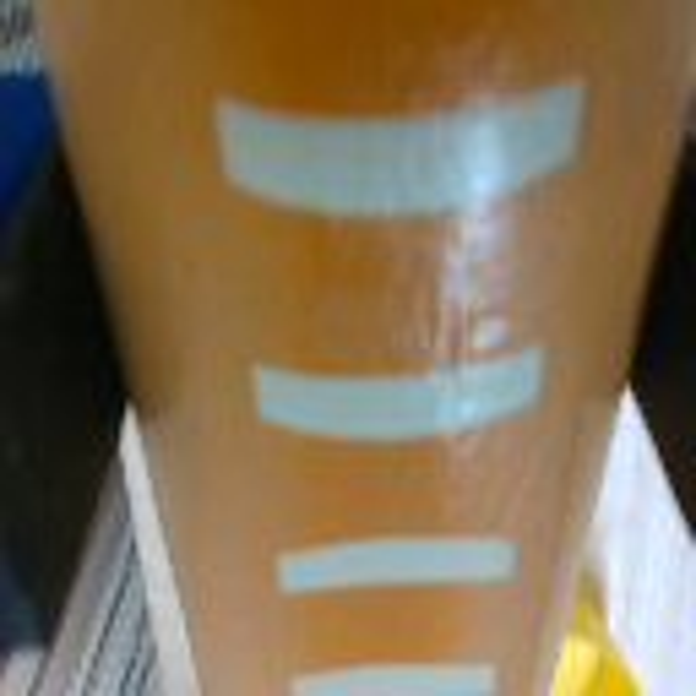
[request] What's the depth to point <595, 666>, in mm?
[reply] 416 millimeters
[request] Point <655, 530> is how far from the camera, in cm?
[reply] 35.2 centimeters
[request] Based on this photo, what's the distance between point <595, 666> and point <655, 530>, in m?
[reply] 0.099 meters
